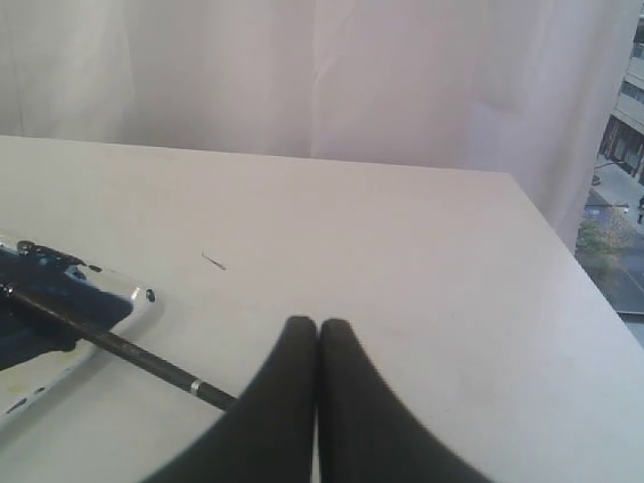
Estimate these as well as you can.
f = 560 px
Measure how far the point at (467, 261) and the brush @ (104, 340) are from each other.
Around 0.332 m.
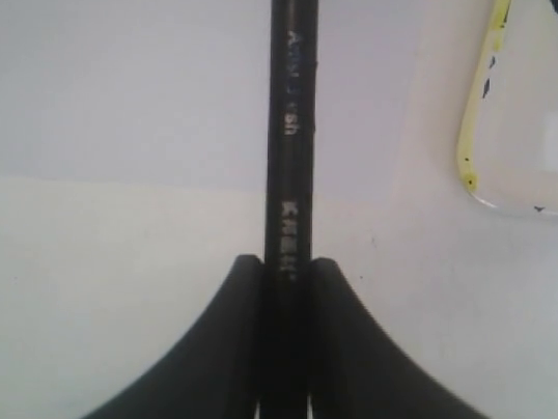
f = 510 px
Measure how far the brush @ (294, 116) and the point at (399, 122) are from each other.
Around 0.132 m.
